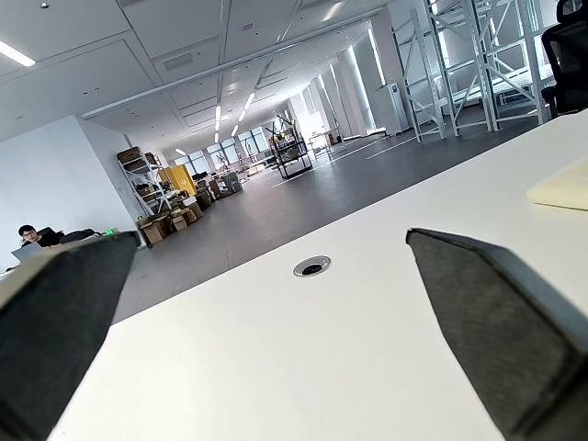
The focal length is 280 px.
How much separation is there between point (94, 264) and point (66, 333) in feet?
0.060

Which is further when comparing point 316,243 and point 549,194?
point 316,243

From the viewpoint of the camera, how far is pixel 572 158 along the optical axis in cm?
49.3

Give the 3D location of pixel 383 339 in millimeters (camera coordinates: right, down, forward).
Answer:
(86, 101, 259)

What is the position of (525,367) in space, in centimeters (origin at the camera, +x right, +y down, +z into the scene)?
(4.1, 2.4, 4.9)

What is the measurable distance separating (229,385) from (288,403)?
0.076 m

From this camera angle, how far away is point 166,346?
0.399 metres

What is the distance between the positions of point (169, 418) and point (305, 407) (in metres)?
0.139

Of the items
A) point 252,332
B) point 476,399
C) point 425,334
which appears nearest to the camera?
point 476,399

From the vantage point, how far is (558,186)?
0.382 meters

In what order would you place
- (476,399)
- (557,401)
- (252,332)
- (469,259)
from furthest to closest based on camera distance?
(252,332) > (476,399) > (469,259) > (557,401)

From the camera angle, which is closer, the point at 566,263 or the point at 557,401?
the point at 557,401

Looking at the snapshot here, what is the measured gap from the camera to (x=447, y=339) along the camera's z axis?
73mm

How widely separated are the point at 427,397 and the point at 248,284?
359 mm

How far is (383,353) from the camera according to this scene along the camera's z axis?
243mm

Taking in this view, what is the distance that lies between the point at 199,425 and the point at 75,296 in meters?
0.236

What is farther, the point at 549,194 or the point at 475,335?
the point at 549,194

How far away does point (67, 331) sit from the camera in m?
0.061

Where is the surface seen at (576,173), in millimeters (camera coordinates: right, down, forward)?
(408, -84, 394)

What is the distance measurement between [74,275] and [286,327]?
0.295 meters

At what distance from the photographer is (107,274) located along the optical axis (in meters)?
0.078

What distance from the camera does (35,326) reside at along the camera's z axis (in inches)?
2.06

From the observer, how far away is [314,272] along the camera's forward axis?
1.483ft
